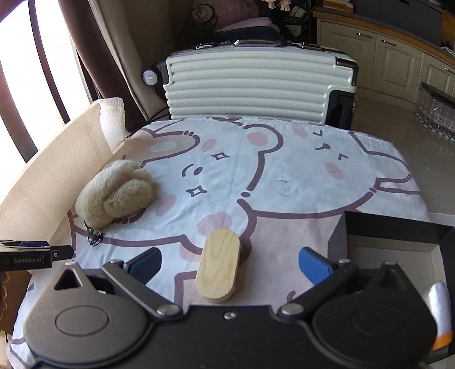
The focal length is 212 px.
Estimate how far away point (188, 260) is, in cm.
26.9
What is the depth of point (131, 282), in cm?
6.8
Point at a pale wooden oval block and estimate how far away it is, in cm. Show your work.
Position in the image: (219, 265)
Opposite edges: (199, 262), (238, 268)
Apparent size = √((238 - 199)² + (268 - 262)²) = 39 px
Actual size ≈ 4.6 cm
Depth = focal length × actual size / apparent size = 212 × 4.6 / 39 = 25.0 cm
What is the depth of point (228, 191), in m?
0.35
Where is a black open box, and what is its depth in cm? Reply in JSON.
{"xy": [398, 235], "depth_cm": 21.8}
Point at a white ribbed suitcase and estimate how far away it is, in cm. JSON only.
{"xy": [256, 82], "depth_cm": 44.0}
